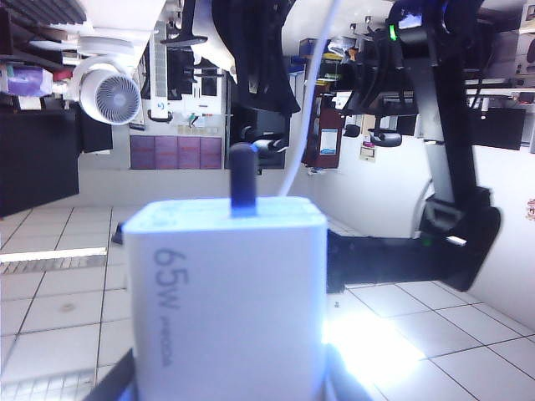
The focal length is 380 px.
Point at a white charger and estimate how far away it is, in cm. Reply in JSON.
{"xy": [226, 292], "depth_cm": 8.0}
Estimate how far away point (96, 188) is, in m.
5.742
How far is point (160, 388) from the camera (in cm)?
8.0
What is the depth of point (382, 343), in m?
3.082
